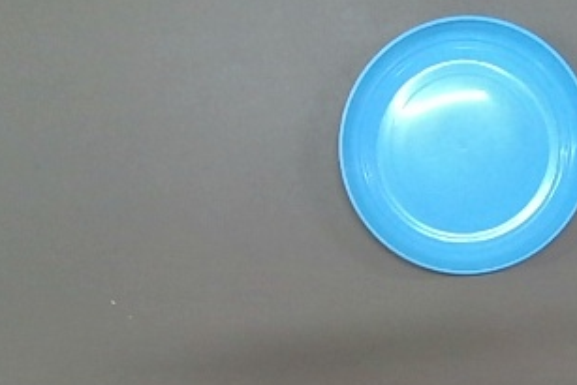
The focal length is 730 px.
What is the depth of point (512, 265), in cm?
59.9
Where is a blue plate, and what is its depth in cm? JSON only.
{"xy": [465, 145], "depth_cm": 57.7}
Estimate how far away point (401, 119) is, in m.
0.573
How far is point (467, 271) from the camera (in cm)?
58.0
